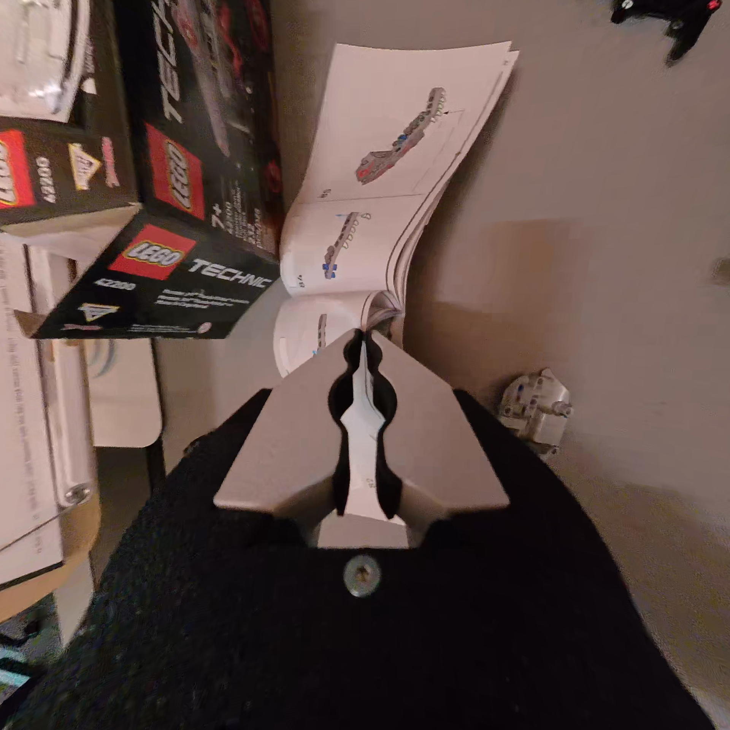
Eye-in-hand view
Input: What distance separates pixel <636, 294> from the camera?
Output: Pixel <636, 294> sits about 21.4 centimeters away.
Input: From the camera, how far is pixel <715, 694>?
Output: Looks like 23.6 centimeters.
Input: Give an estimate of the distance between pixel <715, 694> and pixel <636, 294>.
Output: Around 31.5 centimeters.
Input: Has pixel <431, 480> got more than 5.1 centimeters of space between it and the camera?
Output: Yes
